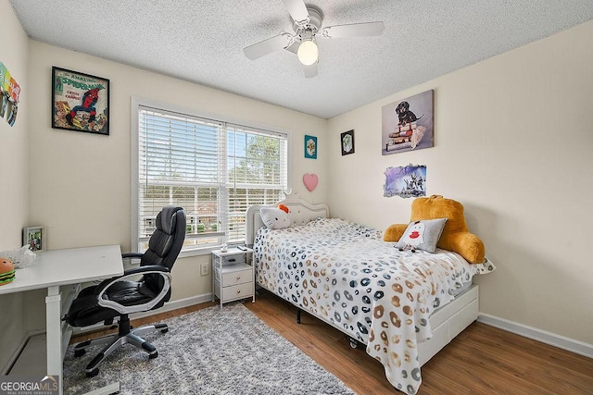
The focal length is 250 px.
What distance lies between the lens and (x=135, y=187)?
2.50 metres

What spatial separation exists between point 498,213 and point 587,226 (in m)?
0.55

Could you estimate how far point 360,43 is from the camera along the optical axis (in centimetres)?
212

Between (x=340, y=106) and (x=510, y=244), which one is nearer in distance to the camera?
(x=510, y=244)

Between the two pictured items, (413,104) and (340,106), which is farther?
(340,106)

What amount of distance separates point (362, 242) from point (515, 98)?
1.87 m

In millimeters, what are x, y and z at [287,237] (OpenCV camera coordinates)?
(-97, 441, 2809)

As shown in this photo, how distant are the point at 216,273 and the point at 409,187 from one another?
2.43 meters

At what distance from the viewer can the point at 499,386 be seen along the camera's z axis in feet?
5.20

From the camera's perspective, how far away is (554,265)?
80.7 inches

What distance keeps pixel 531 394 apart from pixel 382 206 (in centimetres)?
206

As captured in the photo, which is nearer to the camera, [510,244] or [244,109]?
[510,244]

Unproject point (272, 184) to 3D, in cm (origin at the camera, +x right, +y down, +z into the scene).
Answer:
(-33, -18, 355)

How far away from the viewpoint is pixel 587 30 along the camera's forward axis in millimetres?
1891

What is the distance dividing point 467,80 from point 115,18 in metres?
3.07

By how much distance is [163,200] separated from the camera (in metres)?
2.69

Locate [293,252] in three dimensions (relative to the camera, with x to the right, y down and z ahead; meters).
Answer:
(-0.03, 0.53, 2.46)

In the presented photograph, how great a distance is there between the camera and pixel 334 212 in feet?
13.0

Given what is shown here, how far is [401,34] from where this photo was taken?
1.99m

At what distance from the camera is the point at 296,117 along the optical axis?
3.75 meters

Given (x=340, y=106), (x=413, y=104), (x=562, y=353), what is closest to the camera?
(x=562, y=353)

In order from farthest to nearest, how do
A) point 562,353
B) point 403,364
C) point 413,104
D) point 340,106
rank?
1. point 340,106
2. point 413,104
3. point 562,353
4. point 403,364

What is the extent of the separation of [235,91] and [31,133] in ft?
6.21
